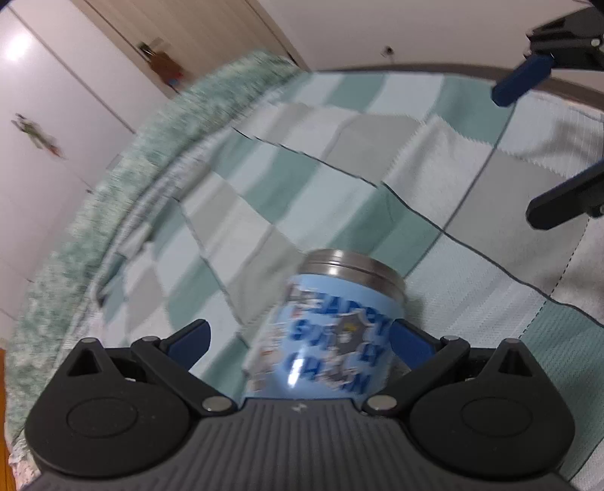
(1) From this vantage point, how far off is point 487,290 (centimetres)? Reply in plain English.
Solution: It's roughly 16.5cm from the lens.
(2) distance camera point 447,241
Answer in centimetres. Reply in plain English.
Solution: Around 20.1cm.
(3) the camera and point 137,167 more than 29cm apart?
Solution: yep
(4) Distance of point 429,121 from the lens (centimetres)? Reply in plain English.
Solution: Point 429,121 sits about 25.3cm away.
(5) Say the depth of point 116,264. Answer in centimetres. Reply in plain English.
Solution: Approximately 55.3cm.
